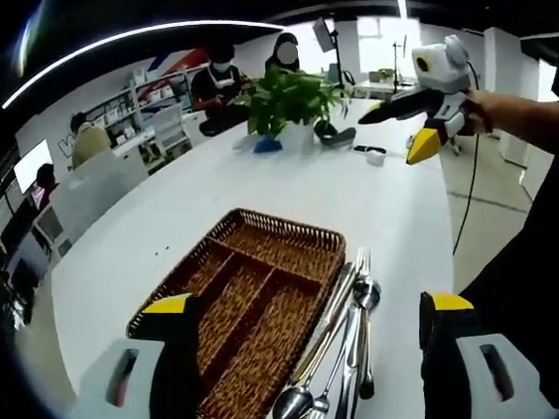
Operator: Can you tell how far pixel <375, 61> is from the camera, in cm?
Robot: 354.5cm
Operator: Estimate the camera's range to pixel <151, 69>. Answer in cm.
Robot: 322.5cm
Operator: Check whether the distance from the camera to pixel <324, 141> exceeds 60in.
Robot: no
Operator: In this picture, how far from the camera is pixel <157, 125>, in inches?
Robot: 83.7in
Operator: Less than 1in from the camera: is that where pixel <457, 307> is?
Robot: no
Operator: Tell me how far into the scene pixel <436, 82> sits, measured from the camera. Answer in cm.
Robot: 17.3cm
